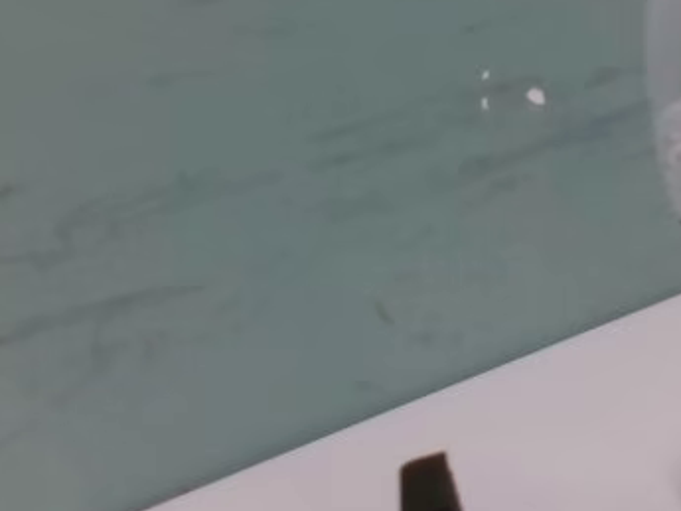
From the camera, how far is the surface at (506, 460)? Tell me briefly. Estimated at 496 millimeters.
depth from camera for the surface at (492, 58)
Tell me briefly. Close to 566 millimeters.
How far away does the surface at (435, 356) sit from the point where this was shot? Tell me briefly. Depth: 589 millimeters.
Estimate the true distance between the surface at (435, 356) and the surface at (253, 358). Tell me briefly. Looks like 90 millimeters.
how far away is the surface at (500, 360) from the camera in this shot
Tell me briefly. Close to 596 millimeters.
